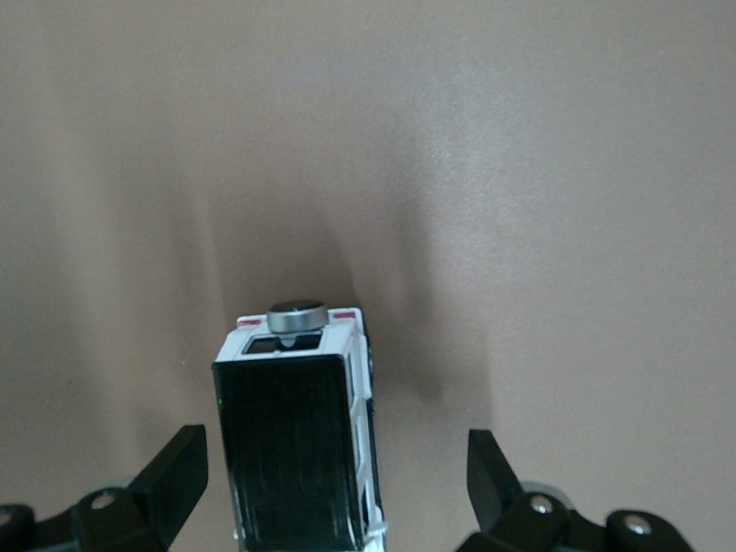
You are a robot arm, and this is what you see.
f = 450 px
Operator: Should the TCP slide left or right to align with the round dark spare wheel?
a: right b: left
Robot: b
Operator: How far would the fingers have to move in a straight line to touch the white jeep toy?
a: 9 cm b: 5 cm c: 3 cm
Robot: c
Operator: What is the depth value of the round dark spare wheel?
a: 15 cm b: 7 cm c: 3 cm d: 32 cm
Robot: a
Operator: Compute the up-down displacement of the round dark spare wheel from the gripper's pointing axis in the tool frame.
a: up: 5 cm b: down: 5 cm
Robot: a
